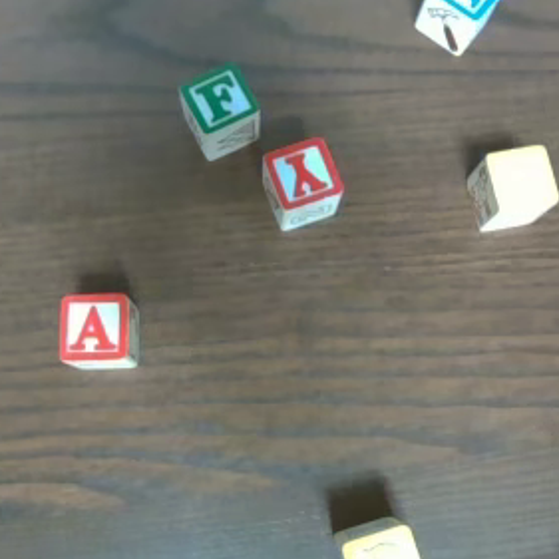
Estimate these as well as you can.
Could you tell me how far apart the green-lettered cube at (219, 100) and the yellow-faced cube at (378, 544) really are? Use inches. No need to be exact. Around 8 inches
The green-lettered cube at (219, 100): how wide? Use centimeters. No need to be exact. Around 3 centimeters
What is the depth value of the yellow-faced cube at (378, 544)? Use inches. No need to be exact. Around 11 inches
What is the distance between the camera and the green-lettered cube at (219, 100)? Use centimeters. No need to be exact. Around 31 centimeters
